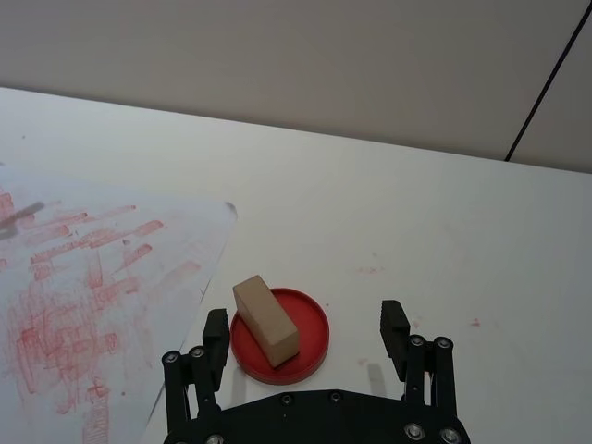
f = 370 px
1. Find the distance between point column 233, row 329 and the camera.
about 231 millimetres
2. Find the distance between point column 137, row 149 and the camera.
about 381 millimetres
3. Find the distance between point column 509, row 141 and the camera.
about 391 millimetres
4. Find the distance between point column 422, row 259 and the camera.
about 295 millimetres
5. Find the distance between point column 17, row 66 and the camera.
about 437 millimetres
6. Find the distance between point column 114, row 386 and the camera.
about 206 millimetres
